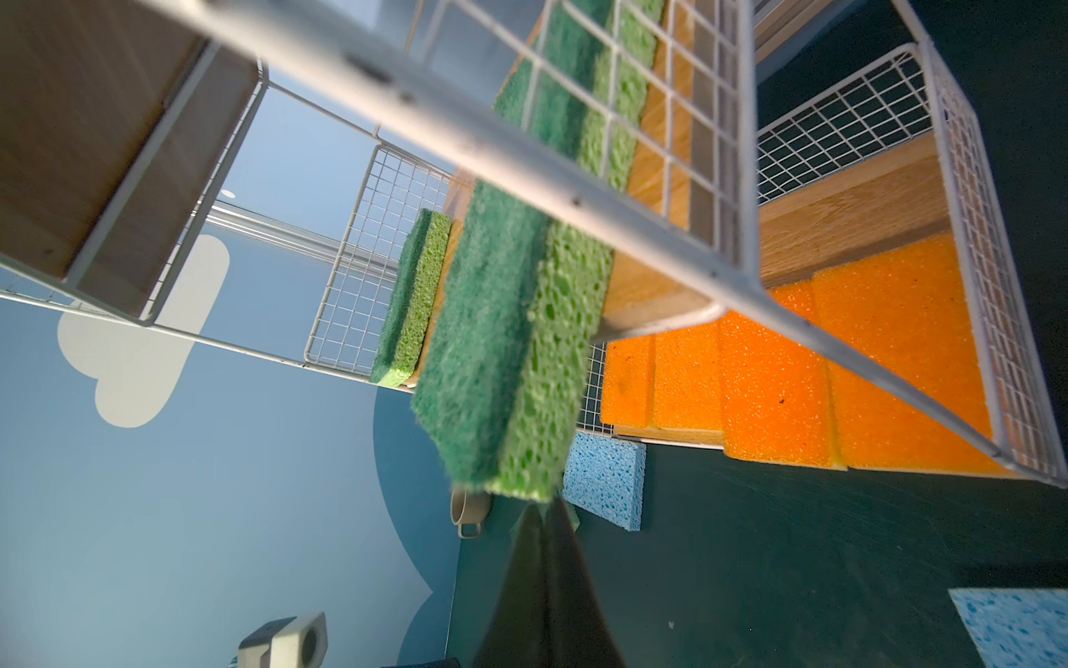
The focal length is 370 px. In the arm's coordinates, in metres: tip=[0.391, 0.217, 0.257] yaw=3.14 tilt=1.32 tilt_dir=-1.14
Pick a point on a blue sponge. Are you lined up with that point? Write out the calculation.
Blue sponge: at (606, 462)
Going straight down, the gripper lands at: (928, 569)
Gap right in the picture ≈ -0.223 m
Gap up in the picture ≈ 0.100 m
Picture right, in the arm's axes = (cos(yaw), sin(yaw)) = (cos(3.14), sin(3.14)) = (-1.000, 0.002)
Picture up, in the arm's axes = (-sin(yaw), cos(yaw)) = (-0.002, -1.000)
Move = gap right × picture right + gap up × picture up = -0.223 × (-1.000, 0.002) + 0.100 × (-0.002, -1.000) = (0.223, -0.100) m
Target = tip + move = (0.391, 0.217) + (0.223, -0.100) = (0.614, 0.117) m
Length of the move = √(0.223² + (-0.100)²) = 0.244 m
Lined up (within 0.02 m)? 0.244 ≥ 0.02, so no
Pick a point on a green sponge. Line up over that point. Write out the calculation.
Green sponge: at (402, 337)
Going straight down, the gripper lands at: (928, 569)
Gap right in the picture ≈ -0.134 m
Gap up in the picture ≈ 0.118 m
Picture right, in the arm's axes = (cos(yaw), sin(yaw)) = (cos(3.14), sin(3.14)) = (-1.000, 0.002)
Picture up, in the arm's axes = (-sin(yaw), cos(yaw)) = (-0.002, -1.000)
Move = gap right × picture right + gap up × picture up = -0.134 × (-1.000, 0.002) + 0.118 × (-0.002, -1.000) = (0.134, -0.118) m
Target = tip + move = (0.391, 0.217) + (0.134, -0.118) = (0.525, 0.099) m
Length of the move = √(0.134² + (-0.118)²) = 0.179 m
Lined up before moving (within 0.02 m)? 0.179 ≥ 0.02, so no
